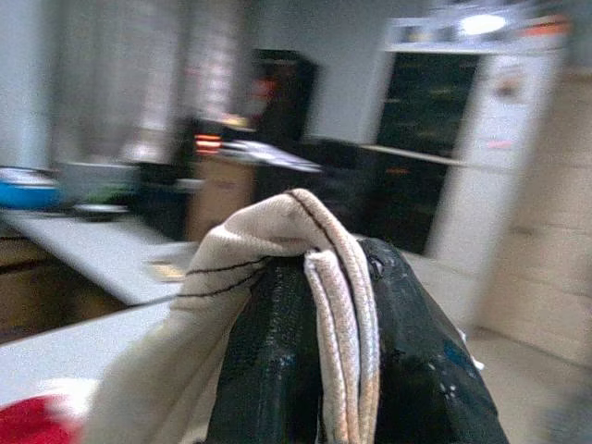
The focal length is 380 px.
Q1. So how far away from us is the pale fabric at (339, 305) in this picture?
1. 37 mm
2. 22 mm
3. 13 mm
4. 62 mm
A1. 4. 62 mm

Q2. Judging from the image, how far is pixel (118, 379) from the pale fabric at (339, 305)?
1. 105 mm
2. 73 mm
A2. 2. 73 mm

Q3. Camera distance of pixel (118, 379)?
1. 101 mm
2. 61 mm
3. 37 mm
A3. 1. 101 mm

